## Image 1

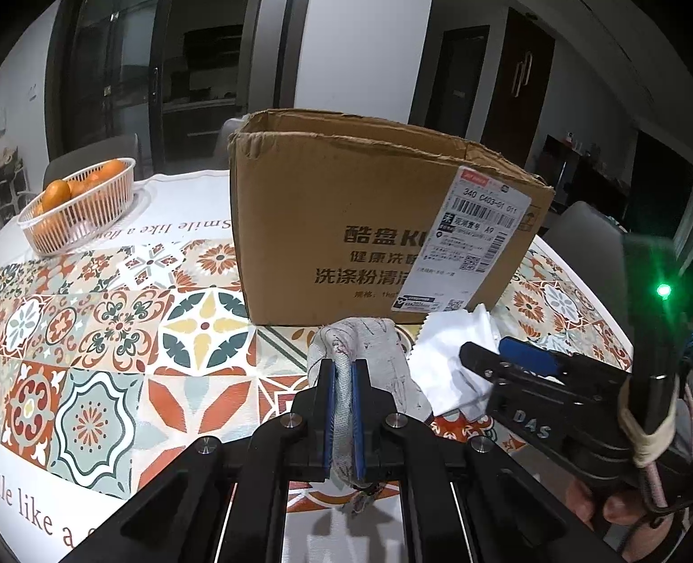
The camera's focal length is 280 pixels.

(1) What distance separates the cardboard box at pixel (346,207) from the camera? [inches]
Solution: 6.1 in, roughly.
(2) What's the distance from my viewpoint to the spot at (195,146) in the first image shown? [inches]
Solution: It's 100.9 in away.
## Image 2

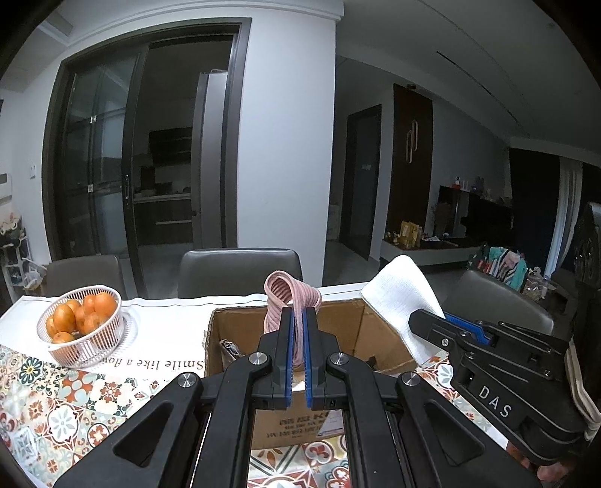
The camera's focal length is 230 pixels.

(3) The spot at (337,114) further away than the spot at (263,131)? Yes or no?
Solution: Yes
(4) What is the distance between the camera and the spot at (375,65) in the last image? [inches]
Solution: Close to 63.8 in.
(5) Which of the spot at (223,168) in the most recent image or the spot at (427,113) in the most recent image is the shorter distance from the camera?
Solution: The spot at (223,168) in the most recent image is in front.
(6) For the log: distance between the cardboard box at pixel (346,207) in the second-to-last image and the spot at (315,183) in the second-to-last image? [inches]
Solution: It comes to 0.9 in.
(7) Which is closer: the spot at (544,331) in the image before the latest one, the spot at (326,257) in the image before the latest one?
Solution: The spot at (326,257) in the image before the latest one is nearer the lens.
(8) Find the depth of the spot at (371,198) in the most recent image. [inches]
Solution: Approximately 111.0 in.
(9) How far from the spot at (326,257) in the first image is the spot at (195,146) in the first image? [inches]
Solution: ~131.1 in
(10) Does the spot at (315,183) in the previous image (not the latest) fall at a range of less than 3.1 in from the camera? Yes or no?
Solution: No
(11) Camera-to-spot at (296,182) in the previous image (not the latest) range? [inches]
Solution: 5.5 in, roughly.
